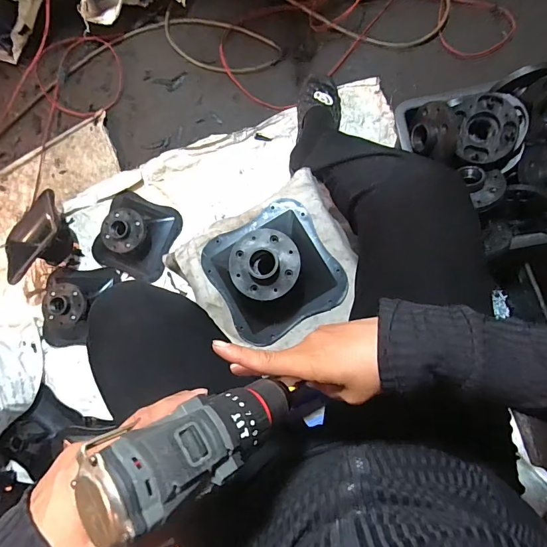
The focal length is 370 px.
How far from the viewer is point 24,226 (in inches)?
34.65

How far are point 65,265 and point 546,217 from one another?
0.959 m

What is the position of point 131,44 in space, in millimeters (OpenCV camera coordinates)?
(-352, -568, 921)

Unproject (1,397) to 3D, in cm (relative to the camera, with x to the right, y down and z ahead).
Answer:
(-54.5, 24.8, 74.4)

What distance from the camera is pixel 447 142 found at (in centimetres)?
53.1

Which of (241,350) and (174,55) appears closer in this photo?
(241,350)

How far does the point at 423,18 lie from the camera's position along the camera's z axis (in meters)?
0.850

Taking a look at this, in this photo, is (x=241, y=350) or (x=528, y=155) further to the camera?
(x=528, y=155)

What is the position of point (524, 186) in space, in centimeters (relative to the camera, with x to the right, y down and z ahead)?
(35.8, -12.4, 52.8)

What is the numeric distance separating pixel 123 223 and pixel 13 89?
0.534m

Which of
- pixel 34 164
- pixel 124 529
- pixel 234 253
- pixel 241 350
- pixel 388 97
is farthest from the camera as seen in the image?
pixel 34 164

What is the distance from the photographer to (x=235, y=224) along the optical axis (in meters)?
0.590

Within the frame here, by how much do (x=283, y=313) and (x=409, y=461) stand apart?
0.265 meters

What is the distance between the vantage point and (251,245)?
0.510 m

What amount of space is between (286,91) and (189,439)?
83.7 cm

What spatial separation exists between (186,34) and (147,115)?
0.735 feet

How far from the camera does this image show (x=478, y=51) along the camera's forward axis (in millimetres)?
840

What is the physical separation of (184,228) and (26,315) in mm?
430

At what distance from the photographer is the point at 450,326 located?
27.5 centimetres

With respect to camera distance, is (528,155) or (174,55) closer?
(528,155)

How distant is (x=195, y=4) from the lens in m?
0.905

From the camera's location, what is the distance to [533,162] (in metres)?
0.547

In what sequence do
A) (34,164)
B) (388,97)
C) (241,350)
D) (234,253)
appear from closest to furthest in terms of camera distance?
(241,350)
(234,253)
(388,97)
(34,164)
